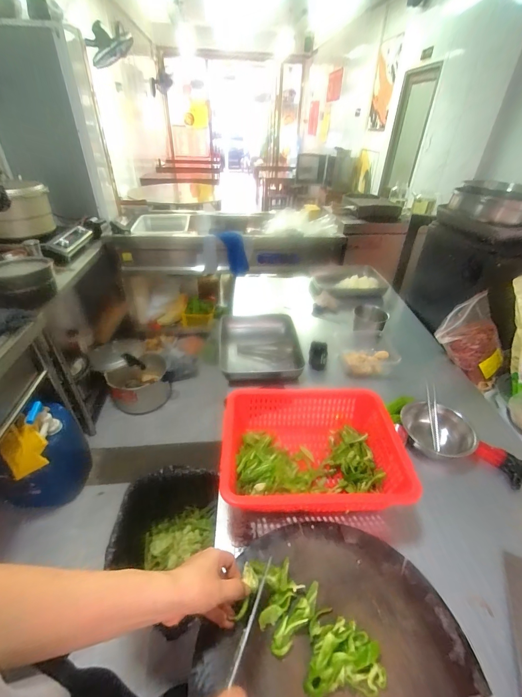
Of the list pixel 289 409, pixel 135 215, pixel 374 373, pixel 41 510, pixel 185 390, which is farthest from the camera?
pixel 135 215

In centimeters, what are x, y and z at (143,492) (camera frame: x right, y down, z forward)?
(-35.9, 44.0, 96.0)

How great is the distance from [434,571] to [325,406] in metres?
0.332

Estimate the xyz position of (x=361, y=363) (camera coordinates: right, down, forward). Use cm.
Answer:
(27.6, 4.2, 85.9)

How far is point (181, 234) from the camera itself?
191.8 centimetres

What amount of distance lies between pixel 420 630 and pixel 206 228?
2401mm

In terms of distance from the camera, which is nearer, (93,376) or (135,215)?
(93,376)

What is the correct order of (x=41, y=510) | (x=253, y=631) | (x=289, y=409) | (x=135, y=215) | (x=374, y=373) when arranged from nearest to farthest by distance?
(x=253, y=631) → (x=289, y=409) → (x=374, y=373) → (x=41, y=510) → (x=135, y=215)

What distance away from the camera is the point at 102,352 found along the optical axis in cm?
190.7

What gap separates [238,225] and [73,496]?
1.910 metres

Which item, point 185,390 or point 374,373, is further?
point 185,390

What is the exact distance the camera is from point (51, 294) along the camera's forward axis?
4.084 feet

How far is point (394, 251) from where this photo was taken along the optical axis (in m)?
2.025

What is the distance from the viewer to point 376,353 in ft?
3.015

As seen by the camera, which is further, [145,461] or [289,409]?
[145,461]

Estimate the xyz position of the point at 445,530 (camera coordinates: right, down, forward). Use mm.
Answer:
(331, 327, 564)

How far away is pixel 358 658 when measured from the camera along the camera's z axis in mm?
369

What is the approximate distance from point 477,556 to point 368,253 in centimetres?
179.1

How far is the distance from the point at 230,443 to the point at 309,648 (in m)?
0.303

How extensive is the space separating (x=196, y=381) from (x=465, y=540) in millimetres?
1569

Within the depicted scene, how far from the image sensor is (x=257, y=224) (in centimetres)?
212.0

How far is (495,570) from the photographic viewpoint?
0.514 metres

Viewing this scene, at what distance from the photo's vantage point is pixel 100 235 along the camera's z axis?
6.242 ft
